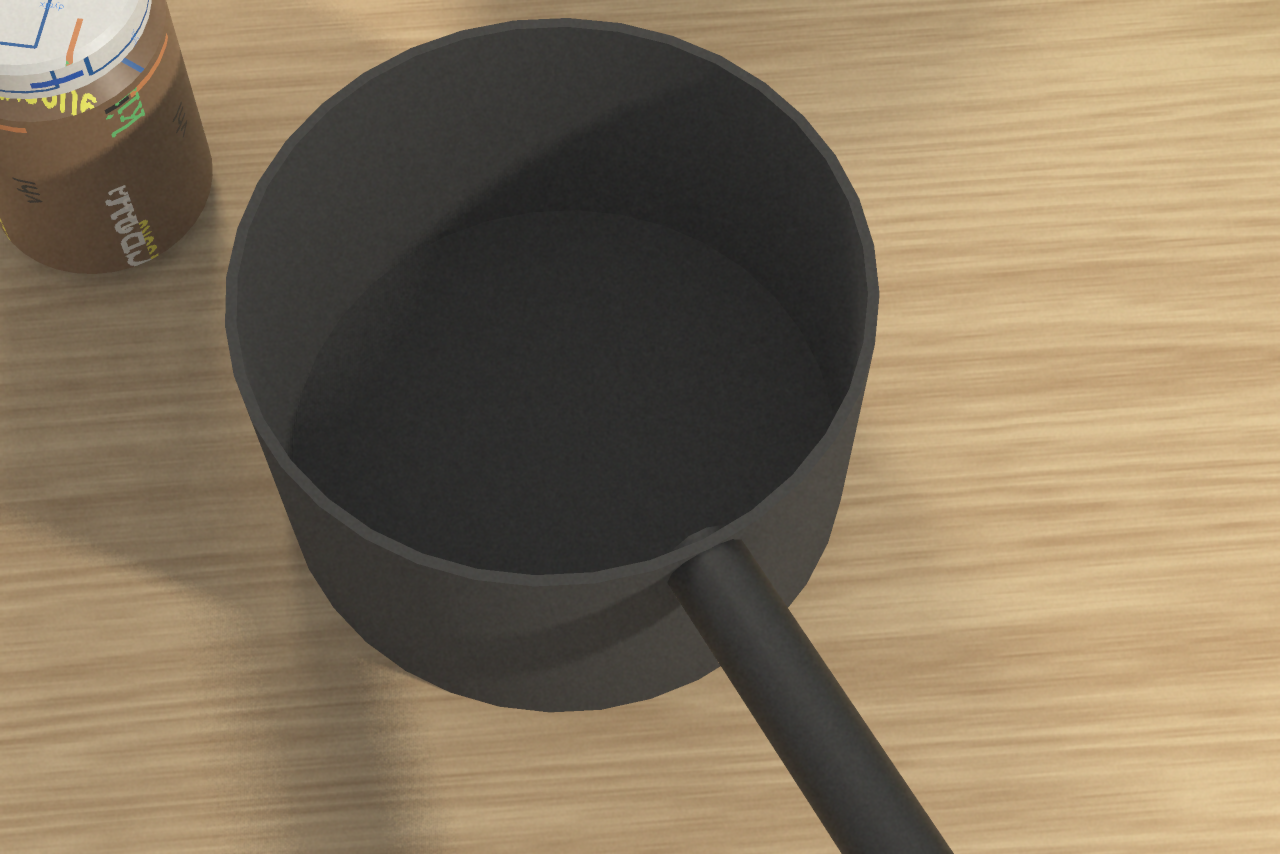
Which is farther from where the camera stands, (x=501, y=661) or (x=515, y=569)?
(x=515, y=569)

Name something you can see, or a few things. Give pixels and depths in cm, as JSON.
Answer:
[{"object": "pot", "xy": [573, 381], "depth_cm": 73.7}]

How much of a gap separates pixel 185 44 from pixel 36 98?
0.414 feet

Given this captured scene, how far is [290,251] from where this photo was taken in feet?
2.271

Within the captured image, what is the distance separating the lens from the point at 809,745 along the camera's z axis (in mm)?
579

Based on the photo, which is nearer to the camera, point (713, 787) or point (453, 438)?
point (713, 787)

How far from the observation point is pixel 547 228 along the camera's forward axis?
2.495 feet

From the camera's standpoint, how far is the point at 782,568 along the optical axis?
2.190 ft

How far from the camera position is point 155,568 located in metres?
0.715

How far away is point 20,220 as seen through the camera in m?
0.732

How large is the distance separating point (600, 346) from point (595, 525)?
59 mm

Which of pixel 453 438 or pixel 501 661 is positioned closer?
pixel 501 661

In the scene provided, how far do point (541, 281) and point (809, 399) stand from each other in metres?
0.089

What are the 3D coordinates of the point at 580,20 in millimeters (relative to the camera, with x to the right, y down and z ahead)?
(-16, -112, 684)

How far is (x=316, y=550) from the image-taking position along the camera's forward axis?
2.184 ft

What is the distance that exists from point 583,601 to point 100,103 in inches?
7.80

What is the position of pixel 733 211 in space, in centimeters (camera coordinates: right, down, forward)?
(2.8, -6.3, 73.2)

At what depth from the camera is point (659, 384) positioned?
736mm
